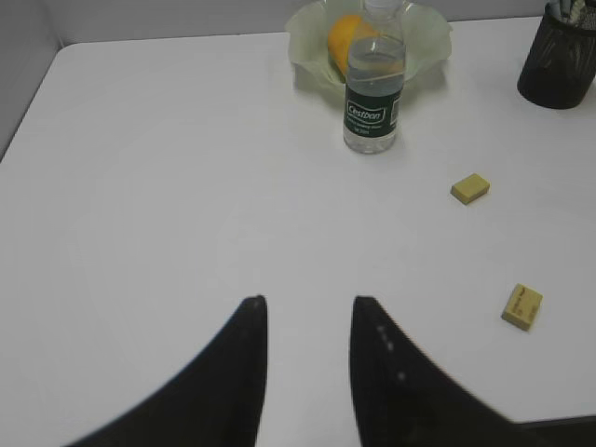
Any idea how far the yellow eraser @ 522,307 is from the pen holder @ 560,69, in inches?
12.1

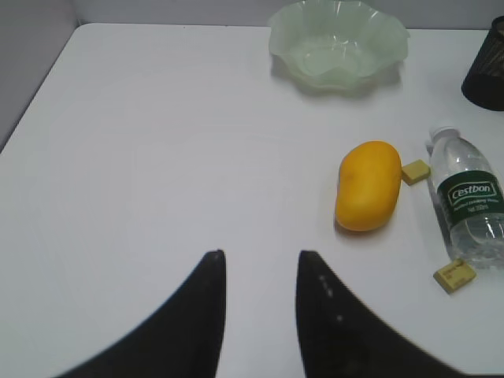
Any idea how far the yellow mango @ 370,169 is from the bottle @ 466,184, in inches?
3.6

